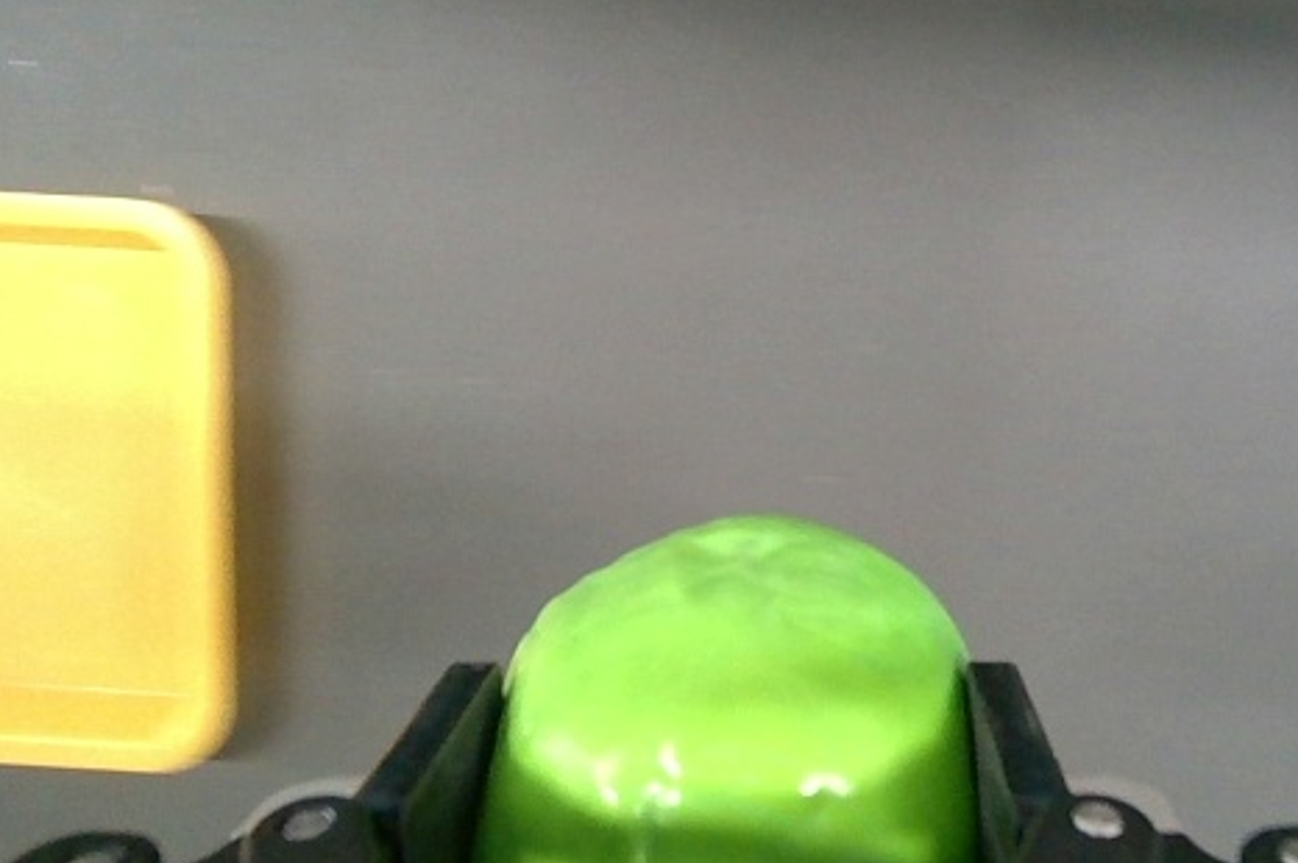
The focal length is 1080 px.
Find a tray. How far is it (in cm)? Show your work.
Pixel: (59, 588)
Edge pixels: (58, 199), (58, 764)
Apparent size = 764 − 199 = 565 px
Physical size ≈ 26.6 cm
Depth = focal length × physical size / apparent size = 1080 × 26.6 / 565 = 50.8 cm
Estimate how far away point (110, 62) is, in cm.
48.3
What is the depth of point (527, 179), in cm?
48.7
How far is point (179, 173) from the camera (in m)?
0.49
